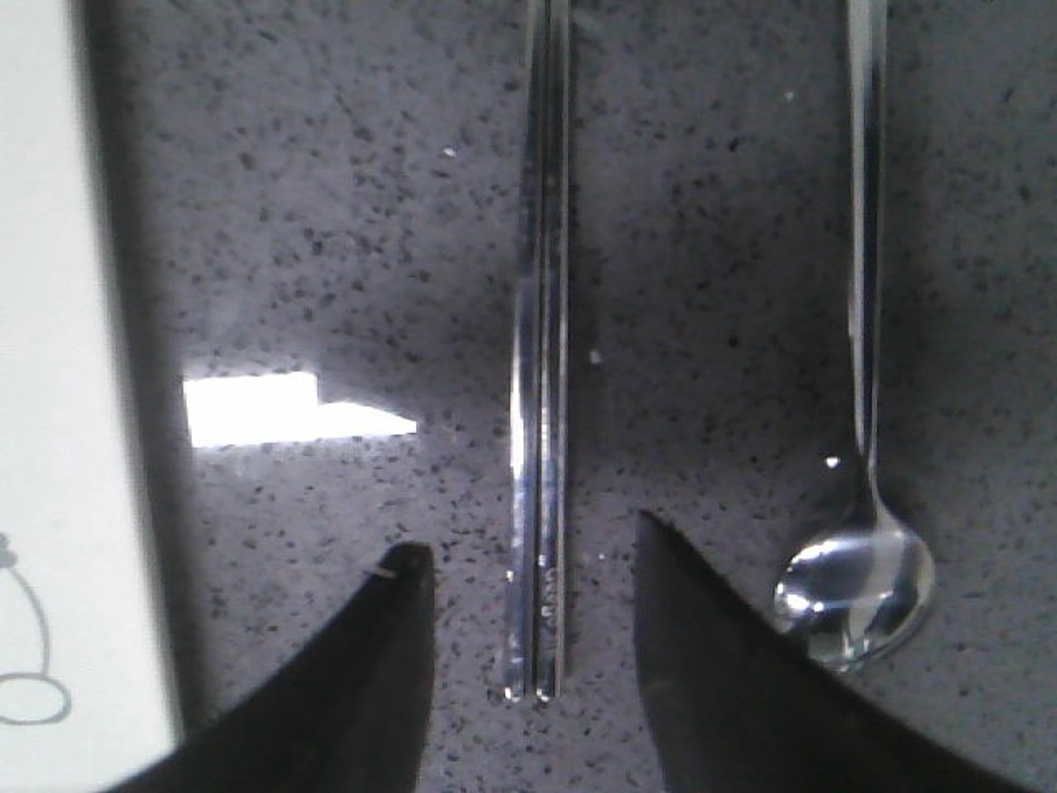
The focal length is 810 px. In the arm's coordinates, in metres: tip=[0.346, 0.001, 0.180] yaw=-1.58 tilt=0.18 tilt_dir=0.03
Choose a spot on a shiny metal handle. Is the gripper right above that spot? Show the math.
Shiny metal handle: at (864, 218)
Going straight down, the gripper lands at: (543, 467)
Offset right in the picture: about 0.069 m
Offset up in the picture: about 0.053 m
Picture right, in the arm's axes = (cos(yaw), sin(yaw)) = (cos(-1.58), sin(-1.58)) = (-0.009, -1.000)
Picture up, in the arm's axes = (-sin(yaw), cos(yaw)) = (1.000, -0.009)
Move = offset right * picture right + offset up * picture up = 0.069 * (-0.009, -1.000) + 0.053 * (1.000, -0.009) = (0.052, -0.069) m
Goal = tip + move = (0.346, 0.001) + (0.052, -0.069) = (0.398, -0.068) m
Distance to move = sqrt(0.052^2 + (-0.069)^2) = 0.086 m
Lined up (within 0.02 m)? 0.086 >= 0.02, so no
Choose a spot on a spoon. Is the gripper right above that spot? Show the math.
Spoon: at (856, 587)
Going straight down, the gripper lands at: (543, 467)
Offset right in the picture: about 0.071 m
Offset up in the picture: about -0.030 m
Picture right, in the arm's axes = (cos(yaw), sin(yaw)) = (cos(-1.58), sin(-1.58)) = (-0.009, -1.000)
Picture up, in the arm's axes = (-sin(yaw), cos(yaw)) = (1.000, -0.009)
Move = offset right * picture right + offset up * picture up = 0.071 * (-0.009, -1.000) + (-0.030) * (1.000, -0.009) = (-0.031, -0.071) m
Goal = tip + move = (0.346, 0.001) + (-0.031, -0.071) = (0.315, -0.070) m
Distance to move = sqrt((-0.031)^2 + (-0.071)^2) = 0.077 m
Lined up (within 0.02 m)? 0.077 >= 0.02, so no
